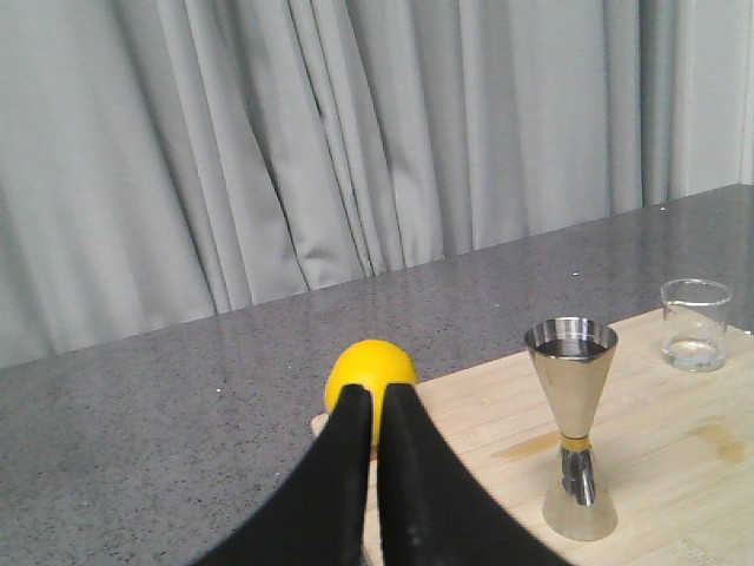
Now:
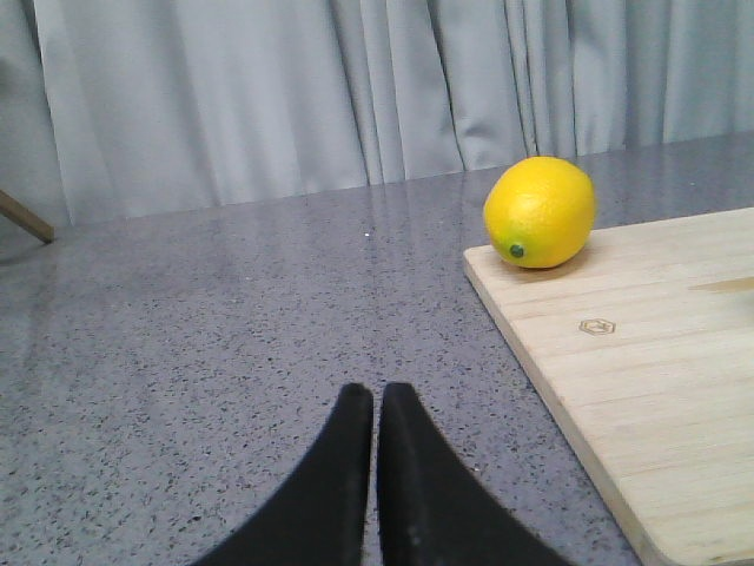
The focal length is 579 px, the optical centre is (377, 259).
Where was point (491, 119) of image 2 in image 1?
[329, 244]
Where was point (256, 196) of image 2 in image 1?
[96, 338]
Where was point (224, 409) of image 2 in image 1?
out of view
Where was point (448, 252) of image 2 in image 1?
[297, 411]
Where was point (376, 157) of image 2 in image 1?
[221, 287]
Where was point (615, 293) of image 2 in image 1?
hidden
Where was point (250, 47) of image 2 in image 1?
[80, 196]
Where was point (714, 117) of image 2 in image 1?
[512, 224]
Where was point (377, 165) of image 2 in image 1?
[223, 294]
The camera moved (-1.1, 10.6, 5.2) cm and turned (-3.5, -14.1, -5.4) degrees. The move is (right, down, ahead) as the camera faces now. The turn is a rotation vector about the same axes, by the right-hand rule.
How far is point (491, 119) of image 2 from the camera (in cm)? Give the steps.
Match in image 1: (329, 244)
Lens distortion: small
Corrected for the turn = (329, 244) rotated by (3.5, 14.1, 5.4) degrees = (476, 210)
Disparity in y = 210 − 119 = 91 px
Pixels from centre = 210 − 259 = -49 px
Depth = (focal length × move down − pixels from centre × move ahead) / disparity = (579 × 10.6 − (-49) × 5.2) / 91 = (6137.4 − (-254.8)) / 91 = 6392.2 / 91 = 70.2 cm
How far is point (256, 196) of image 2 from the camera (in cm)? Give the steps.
Match in image 1: (96, 338)
Lens distortion: small
Corrected for the turn = (96, 338) rotated by (3.5, 14.1, 5.4) degrees = (253, 279)
Disparity in y = 279 − 196 = 83 px
Pixels from centre = 279 − 259 = 20 px
Depth = (focal length × move down − pixels from centre × move ahead) / disparity = (579 × 10.6 − 20 × 5.2) / 83 = (6137.4 − 104) / 83 = 6033.4 / 83 = 72.7 cm
